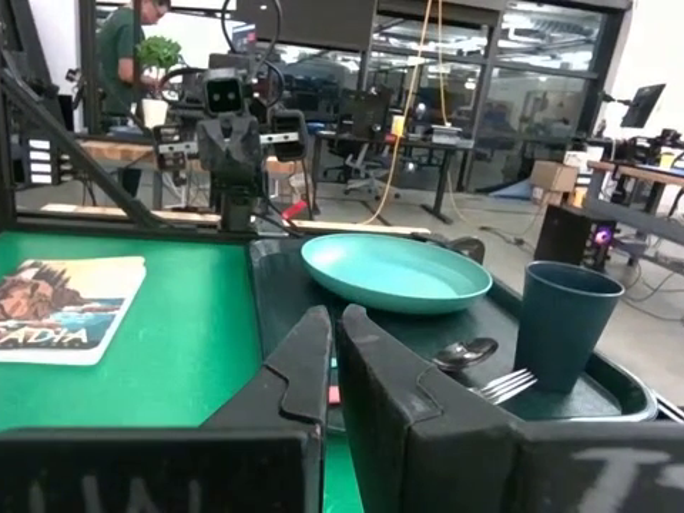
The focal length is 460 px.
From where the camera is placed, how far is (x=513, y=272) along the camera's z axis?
3.335 meters

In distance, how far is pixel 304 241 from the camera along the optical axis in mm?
754

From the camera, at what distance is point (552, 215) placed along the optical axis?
3.634m

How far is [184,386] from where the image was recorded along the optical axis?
381 mm

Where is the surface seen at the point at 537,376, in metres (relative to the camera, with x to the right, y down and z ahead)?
(0.183, 0.113, 0.453)

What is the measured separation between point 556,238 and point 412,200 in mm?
1743

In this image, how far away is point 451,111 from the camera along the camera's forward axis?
16.465 ft

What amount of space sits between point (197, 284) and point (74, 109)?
8.031 ft

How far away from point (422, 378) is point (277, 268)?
0.580 m

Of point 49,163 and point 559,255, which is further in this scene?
point 559,255

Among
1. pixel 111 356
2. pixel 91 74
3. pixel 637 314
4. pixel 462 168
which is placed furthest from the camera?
pixel 462 168

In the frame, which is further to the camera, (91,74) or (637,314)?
(637,314)

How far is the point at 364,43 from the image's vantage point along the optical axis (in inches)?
176.54

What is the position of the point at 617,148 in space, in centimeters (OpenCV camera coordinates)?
(210.5, -82.9, 373.0)

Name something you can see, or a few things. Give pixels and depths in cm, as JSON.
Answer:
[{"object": "plate", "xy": [394, 271], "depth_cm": 70.0}, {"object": "table", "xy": [187, 354], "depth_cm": 42.7}]

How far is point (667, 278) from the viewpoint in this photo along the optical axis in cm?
385.8

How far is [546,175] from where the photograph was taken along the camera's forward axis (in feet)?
18.464

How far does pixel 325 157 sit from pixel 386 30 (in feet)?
4.480
